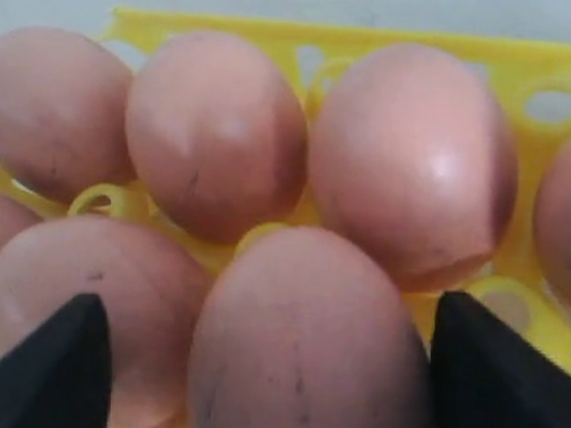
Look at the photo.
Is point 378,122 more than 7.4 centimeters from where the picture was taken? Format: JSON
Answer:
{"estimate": true}
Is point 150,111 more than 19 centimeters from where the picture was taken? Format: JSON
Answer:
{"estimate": false}
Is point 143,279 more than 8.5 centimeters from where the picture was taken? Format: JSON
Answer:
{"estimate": true}
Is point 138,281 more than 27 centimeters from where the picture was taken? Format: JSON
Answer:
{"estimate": false}
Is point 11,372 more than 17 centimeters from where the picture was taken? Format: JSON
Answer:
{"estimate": false}
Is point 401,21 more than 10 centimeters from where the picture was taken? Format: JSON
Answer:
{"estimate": true}
